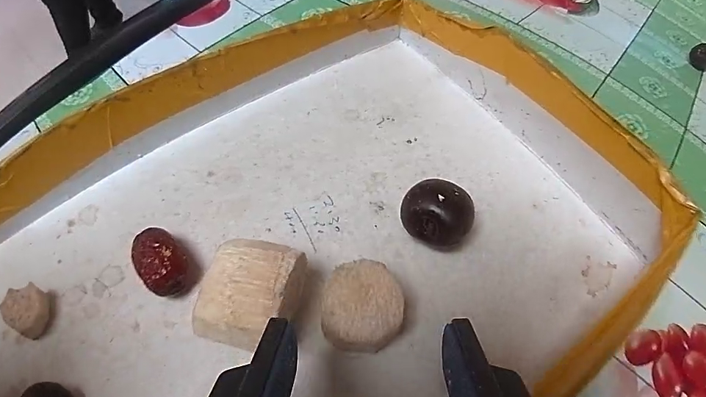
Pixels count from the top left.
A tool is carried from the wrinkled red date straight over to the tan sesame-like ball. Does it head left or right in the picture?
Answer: Right.
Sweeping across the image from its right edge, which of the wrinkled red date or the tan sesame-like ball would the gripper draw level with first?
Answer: The tan sesame-like ball.
